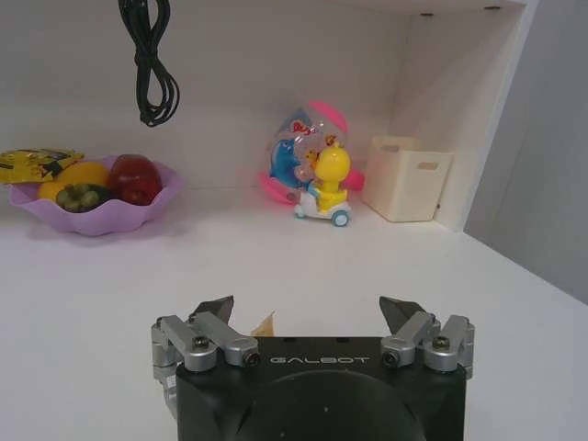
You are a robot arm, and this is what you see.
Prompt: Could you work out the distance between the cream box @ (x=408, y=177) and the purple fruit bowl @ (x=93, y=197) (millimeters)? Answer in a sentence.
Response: The estimated distance from the purple fruit bowl @ (x=93, y=197) to the cream box @ (x=408, y=177) is 446 mm.

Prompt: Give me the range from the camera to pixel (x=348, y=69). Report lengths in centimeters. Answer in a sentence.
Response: Pixel (x=348, y=69) is at a depth of 65.7 cm.

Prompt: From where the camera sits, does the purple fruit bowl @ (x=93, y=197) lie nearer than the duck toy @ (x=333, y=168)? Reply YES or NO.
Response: YES

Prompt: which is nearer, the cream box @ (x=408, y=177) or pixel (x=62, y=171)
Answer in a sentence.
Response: Between the cream box @ (x=408, y=177) and pixel (x=62, y=171), the one that comes first in depth is pixel (x=62, y=171).

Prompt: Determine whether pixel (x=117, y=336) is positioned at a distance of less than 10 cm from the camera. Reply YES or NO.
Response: NO

